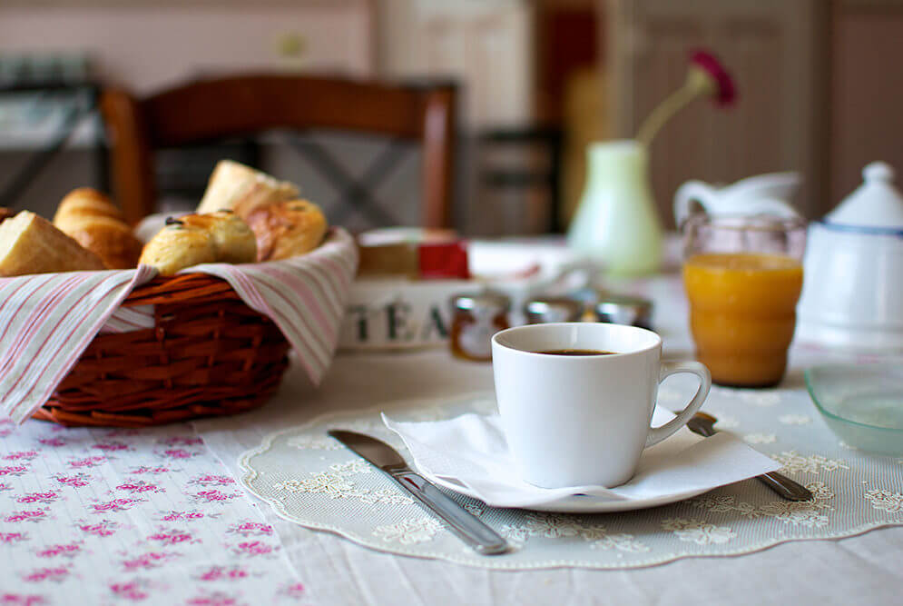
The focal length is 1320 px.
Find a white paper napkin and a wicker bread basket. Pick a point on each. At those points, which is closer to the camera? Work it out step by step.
White paper napkin: pixel (505, 488), depth ≈ 66.0 cm
Wicker bread basket: pixel (175, 361), depth ≈ 79.3 cm
Compare the depths: 66.0 < 79.3
Answer: white paper napkin
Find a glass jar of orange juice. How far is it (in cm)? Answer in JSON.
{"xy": [743, 294], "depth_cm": 88.8}
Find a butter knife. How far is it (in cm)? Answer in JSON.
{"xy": [423, 491], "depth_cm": 68.0}
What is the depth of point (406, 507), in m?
0.673
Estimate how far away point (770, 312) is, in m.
0.886
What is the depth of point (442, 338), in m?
1.026
